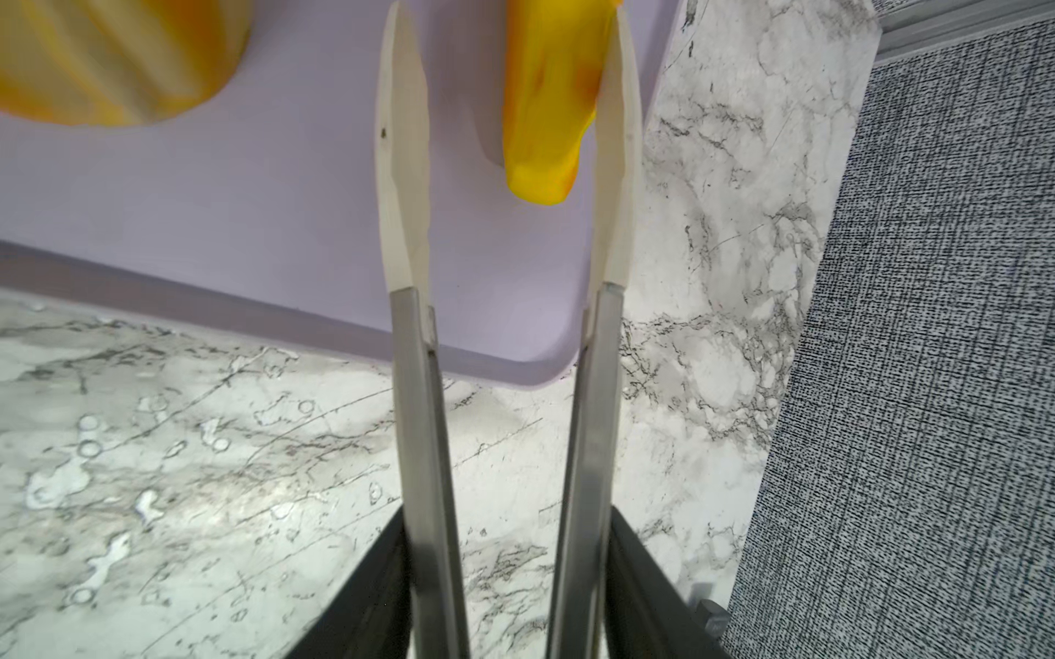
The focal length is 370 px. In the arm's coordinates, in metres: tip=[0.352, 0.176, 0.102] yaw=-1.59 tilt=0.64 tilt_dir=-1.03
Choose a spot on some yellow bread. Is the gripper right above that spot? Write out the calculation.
Yellow bread: pixel (548, 114)
Spot straight below the gripper: (507, 527)
Gap right in the image ≈ 0.039 m
Gap up in the image ≈ 0.111 m
Image right, in the arm's axes = (cos(yaw), sin(yaw)) = (cos(-1.59), sin(-1.59)) = (-0.019, -1.000)
Image up, in the arm's axes = (-sin(yaw), cos(yaw)) = (1.000, -0.019)
Move = gap right · image right + gap up · image up = 0.039 · (-0.019, -1.000) + 0.111 · (1.000, -0.019) = (0.110, -0.041) m
Goal = tip + move = (0.352, 0.176) + (0.110, -0.041) = (0.462, 0.135) m
Length of the move = √(0.110² + (-0.041)²) = 0.117 m
Lined up (within 0.02 m)? 0.117 ≥ 0.02, so no
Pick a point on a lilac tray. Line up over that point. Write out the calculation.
Lilac tray: pixel (228, 199)
Spot straight below the gripper: (507, 527)
Gap right in the image ≈ -0.057 m
Gap up in the image ≈ 0.083 m
Image right, in the arm's axes = (cos(yaw), sin(yaw)) = (cos(-1.59), sin(-1.59)) = (-0.019, -1.000)
Image up, in the arm's axes = (-sin(yaw), cos(yaw)) = (1.000, -0.019)
Move = gap right · image right + gap up · image up = -0.057 · (-0.019, -1.000) + 0.083 · (1.000, -0.019) = (0.084, 0.055) m
Goal = tip + move = (0.352, 0.176) + (0.084, 0.055) = (0.436, 0.231) m
Length of the move = √(0.084² + 0.055²) = 0.100 m
Already lined up (within 0.02 m)? 0.100 ≥ 0.02, so no
